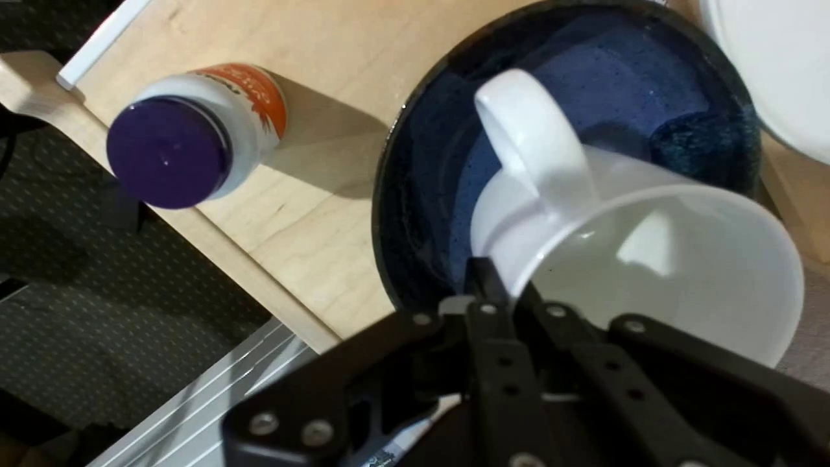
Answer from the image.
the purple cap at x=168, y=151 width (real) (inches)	1.6
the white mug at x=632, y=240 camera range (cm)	21.1
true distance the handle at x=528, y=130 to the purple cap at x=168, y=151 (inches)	4.8
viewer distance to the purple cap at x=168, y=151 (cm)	16.6
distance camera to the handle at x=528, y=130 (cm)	14.7
